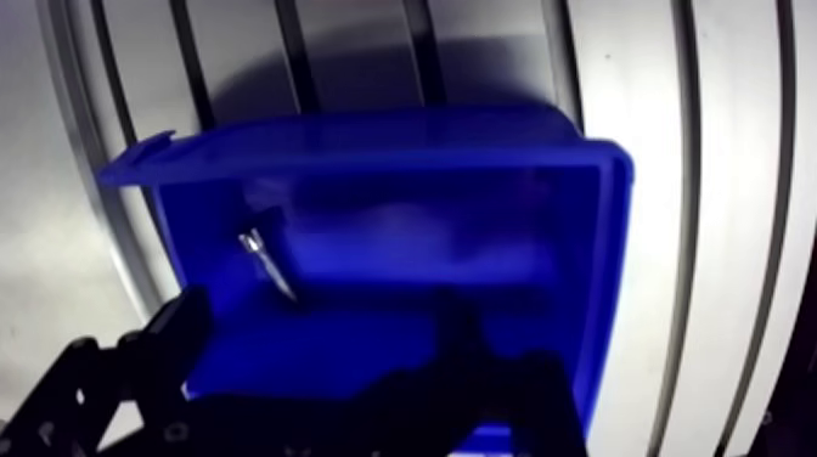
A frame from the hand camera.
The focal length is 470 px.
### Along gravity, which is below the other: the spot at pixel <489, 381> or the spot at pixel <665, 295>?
the spot at pixel <665, 295>

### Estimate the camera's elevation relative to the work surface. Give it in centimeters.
17.4 centimeters

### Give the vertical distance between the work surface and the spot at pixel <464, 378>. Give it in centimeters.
9.2 centimeters

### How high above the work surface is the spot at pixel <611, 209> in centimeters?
7.1 centimeters

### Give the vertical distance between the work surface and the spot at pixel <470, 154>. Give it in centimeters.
7.4 centimeters

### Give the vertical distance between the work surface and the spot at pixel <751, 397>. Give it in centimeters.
0.0 centimeters

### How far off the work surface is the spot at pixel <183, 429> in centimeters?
12.8 centimeters

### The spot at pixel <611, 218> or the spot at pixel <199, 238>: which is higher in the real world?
the spot at pixel <611, 218>

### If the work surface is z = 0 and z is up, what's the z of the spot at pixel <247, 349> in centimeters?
3.9 centimeters

